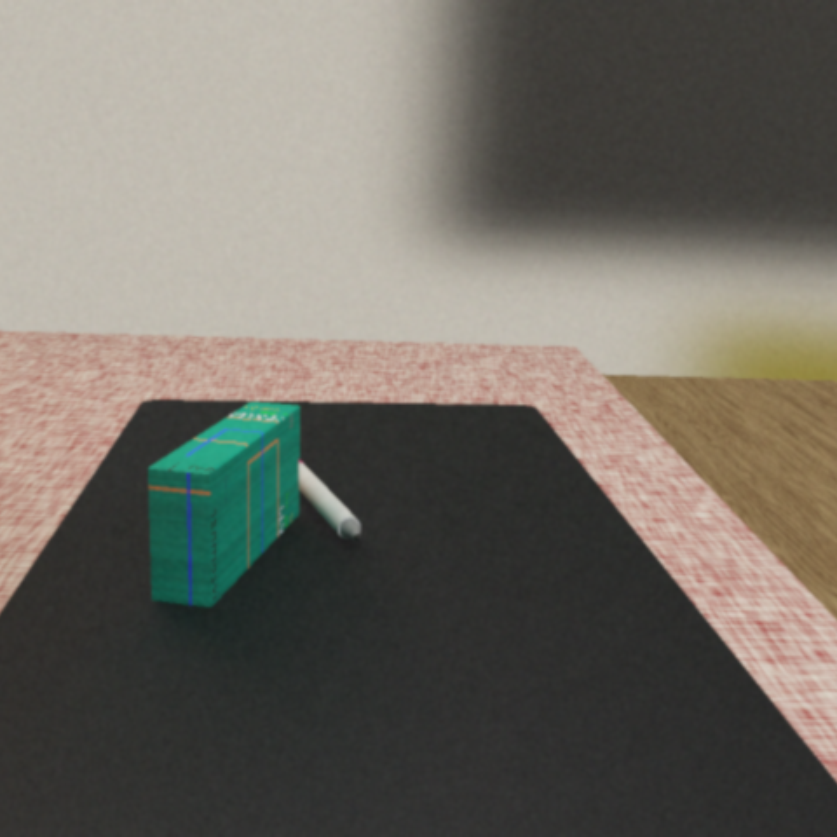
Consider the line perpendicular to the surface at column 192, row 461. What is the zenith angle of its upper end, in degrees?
1
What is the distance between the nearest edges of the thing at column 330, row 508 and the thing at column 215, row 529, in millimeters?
8
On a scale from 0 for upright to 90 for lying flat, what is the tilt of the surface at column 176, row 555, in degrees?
0
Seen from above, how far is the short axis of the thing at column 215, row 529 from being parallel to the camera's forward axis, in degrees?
79
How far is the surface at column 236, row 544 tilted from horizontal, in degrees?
90
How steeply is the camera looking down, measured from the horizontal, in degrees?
14
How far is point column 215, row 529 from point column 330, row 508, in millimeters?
94
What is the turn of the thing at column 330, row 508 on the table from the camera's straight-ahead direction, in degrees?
22
